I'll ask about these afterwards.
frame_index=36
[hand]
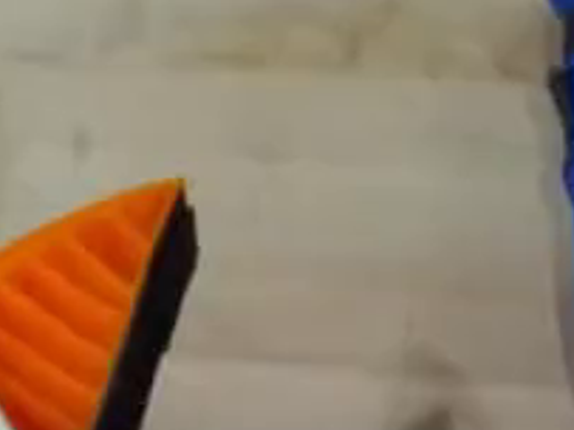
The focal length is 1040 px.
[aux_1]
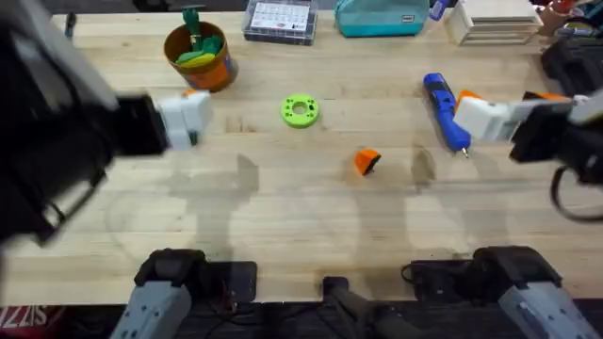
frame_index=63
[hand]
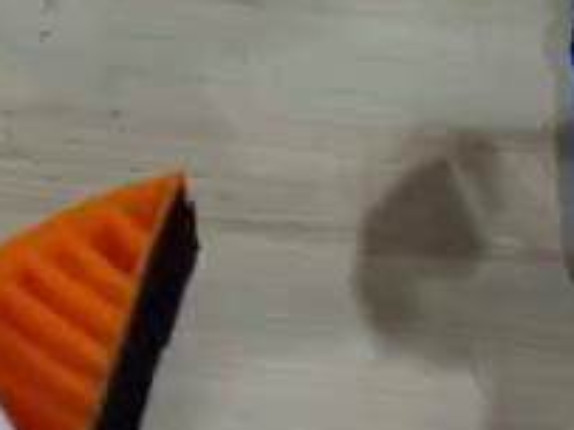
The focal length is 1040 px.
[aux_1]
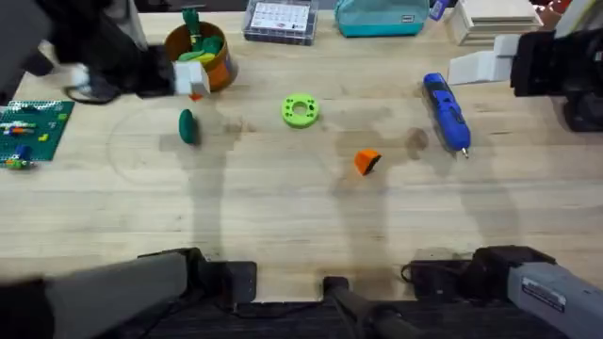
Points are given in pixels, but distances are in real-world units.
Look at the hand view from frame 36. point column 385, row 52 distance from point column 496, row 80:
53 mm
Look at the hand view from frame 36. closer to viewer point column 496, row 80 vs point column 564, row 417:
Point column 564, row 417
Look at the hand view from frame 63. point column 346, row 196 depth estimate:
410 mm
